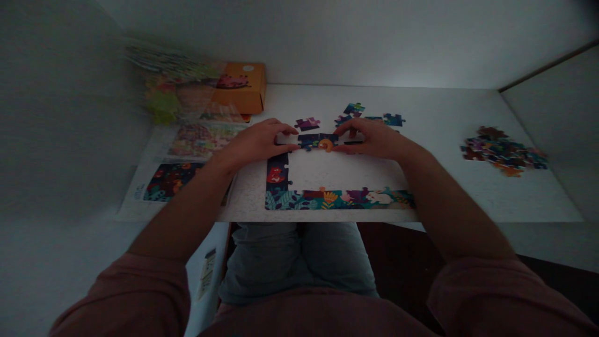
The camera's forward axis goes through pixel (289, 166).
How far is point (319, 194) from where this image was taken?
286mm

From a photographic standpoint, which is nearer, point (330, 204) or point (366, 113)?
point (330, 204)

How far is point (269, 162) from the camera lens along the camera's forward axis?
30.7 centimetres

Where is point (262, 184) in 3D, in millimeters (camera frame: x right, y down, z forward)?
(-55, 48, 291)

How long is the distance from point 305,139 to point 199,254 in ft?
2.227

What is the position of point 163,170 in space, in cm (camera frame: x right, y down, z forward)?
(-25.6, 1.2, 29.1)

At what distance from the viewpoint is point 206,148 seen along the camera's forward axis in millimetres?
316

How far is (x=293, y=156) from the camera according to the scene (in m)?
0.315

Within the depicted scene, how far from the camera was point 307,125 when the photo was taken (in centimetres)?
34.3

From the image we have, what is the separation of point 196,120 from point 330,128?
29.3cm

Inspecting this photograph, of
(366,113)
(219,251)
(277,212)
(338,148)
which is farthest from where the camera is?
(219,251)

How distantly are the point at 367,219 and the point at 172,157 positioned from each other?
0.439m

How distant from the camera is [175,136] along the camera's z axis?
322 millimetres

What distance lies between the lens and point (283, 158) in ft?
1.021

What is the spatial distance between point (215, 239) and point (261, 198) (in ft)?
1.956

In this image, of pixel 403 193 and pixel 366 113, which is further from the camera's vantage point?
pixel 366 113

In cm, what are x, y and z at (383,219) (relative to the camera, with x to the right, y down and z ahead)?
(18.3, 13.7, 28.1)

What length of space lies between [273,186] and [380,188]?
218 millimetres

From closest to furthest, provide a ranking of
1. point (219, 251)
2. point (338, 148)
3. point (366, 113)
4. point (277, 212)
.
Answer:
point (277, 212) < point (338, 148) < point (366, 113) < point (219, 251)

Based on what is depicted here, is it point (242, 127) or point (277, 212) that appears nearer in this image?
point (277, 212)

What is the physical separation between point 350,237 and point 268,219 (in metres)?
0.273

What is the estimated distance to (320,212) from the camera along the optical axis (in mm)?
275

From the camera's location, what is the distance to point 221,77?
0.306 metres
